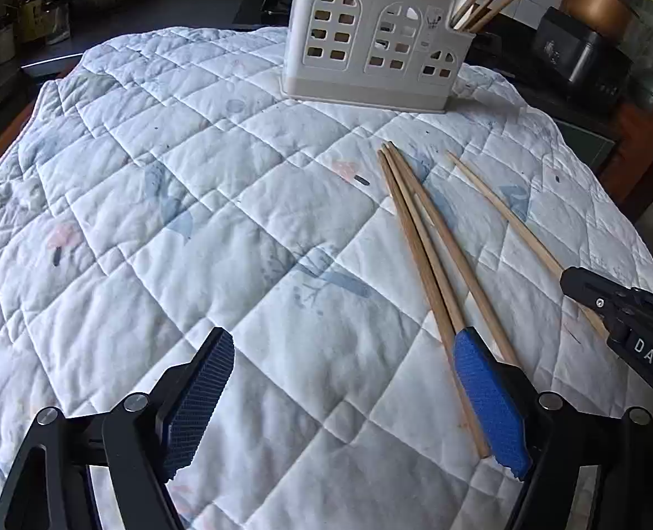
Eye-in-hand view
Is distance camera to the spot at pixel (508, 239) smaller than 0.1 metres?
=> No
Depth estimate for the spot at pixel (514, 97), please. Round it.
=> About 0.48 metres from the camera.
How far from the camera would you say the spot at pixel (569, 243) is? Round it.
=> The camera is 0.26 metres from the spot at pixel (569, 243).
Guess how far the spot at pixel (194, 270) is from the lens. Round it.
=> Around 0.19 metres.
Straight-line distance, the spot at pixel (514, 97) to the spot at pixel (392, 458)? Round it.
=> That's roughly 0.58 metres.
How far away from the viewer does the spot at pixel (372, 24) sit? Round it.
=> Roughly 0.26 metres from the viewpoint.
